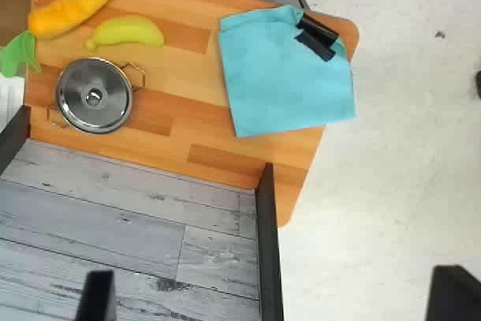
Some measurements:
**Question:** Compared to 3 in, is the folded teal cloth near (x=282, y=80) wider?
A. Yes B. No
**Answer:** A. Yes

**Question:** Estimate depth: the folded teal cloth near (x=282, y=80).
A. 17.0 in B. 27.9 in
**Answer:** B. 27.9 in

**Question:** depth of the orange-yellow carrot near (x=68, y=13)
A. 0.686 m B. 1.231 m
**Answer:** A. 0.686 m

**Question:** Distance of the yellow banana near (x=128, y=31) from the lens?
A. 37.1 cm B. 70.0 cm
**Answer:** B. 70.0 cm

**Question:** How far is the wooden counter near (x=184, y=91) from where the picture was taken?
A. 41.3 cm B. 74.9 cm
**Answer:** B. 74.9 cm

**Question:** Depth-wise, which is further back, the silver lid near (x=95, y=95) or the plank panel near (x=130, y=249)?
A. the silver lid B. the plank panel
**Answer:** A. the silver lid

